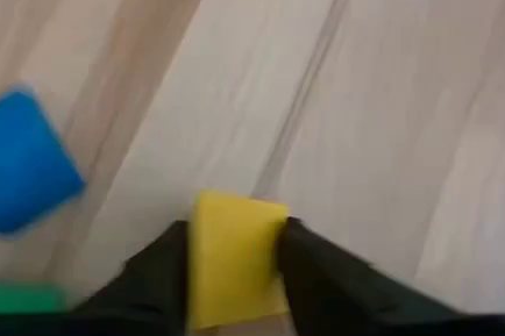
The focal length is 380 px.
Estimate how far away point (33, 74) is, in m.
0.108
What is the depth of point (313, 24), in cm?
10.5
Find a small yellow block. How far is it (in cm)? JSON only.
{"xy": [237, 294], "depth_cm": 8.8}
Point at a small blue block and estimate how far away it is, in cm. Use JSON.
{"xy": [2, 165], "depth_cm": 8.8}
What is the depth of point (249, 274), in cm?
8.9
